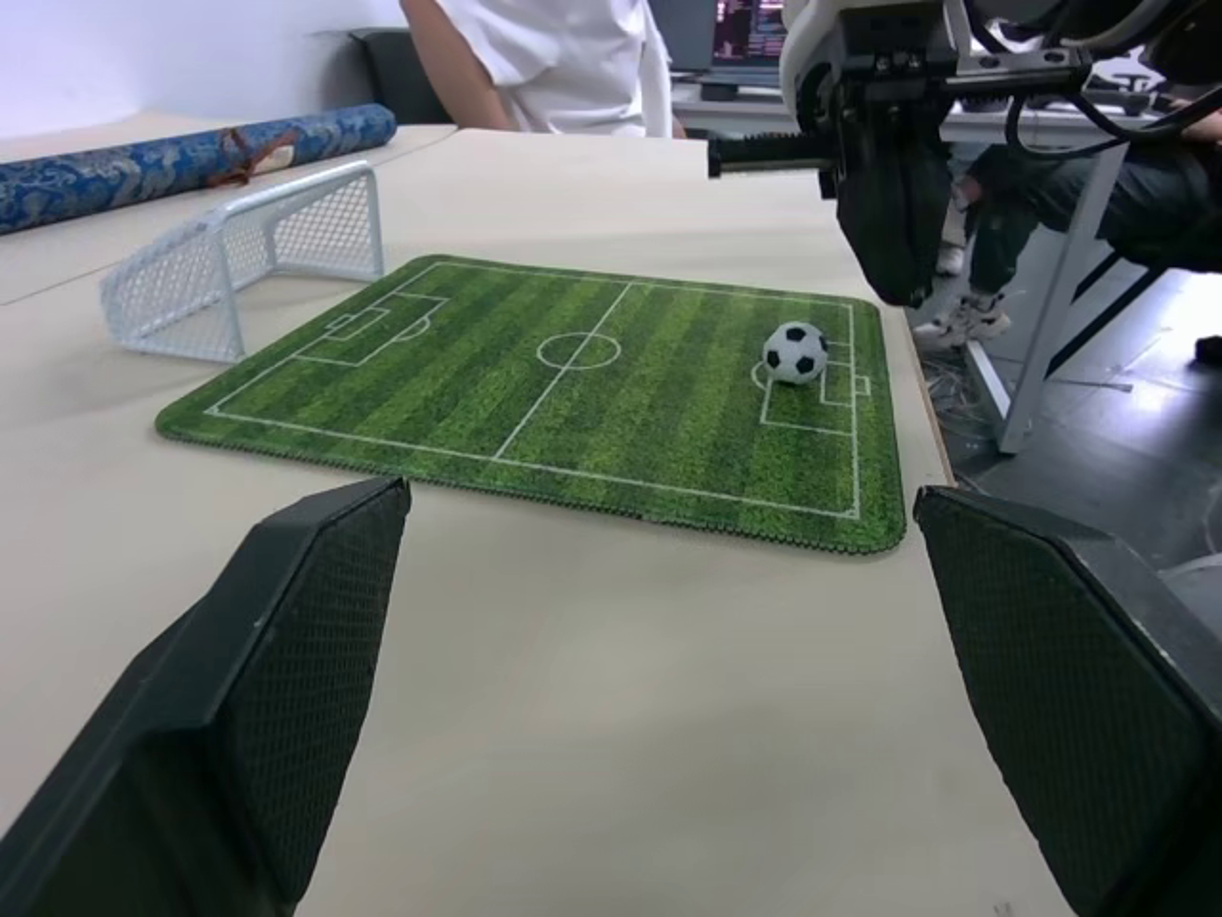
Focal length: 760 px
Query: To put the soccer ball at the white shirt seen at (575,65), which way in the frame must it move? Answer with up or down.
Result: Up
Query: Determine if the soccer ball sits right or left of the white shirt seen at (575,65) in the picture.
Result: Right
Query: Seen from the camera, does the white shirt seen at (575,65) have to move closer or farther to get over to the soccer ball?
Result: Closer
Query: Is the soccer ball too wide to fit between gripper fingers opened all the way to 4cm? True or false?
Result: False
